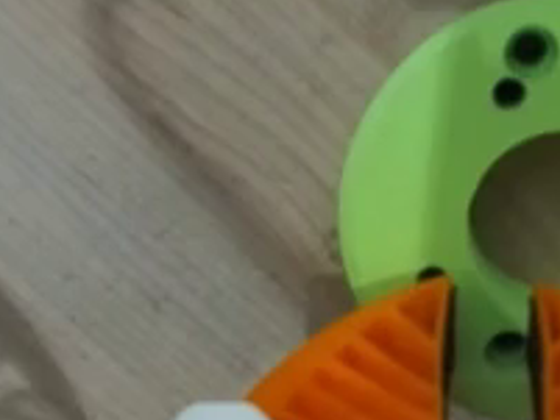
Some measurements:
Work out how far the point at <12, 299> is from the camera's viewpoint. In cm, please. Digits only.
23.8
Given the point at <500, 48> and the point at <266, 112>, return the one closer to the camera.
point at <500, 48>
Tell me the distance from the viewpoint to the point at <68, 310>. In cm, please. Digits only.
23.6
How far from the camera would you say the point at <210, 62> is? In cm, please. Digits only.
21.7
